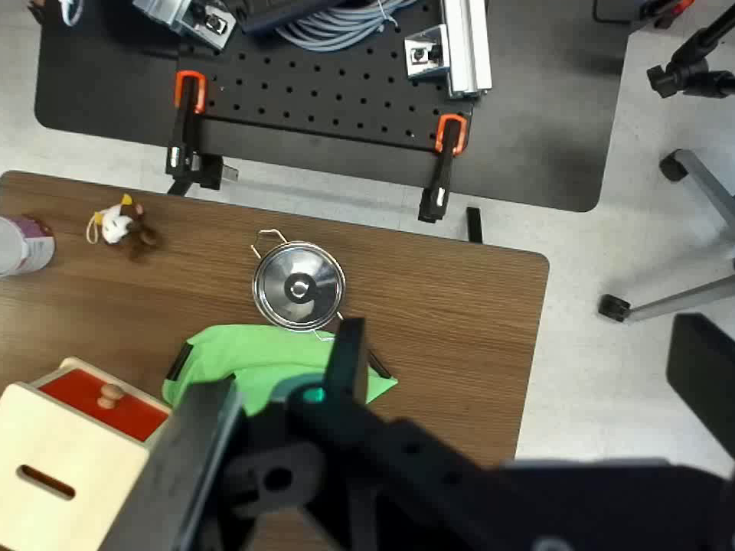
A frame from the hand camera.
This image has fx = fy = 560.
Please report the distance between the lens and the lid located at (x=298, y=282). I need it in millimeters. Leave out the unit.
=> 636
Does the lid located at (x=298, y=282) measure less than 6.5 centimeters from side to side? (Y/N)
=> N
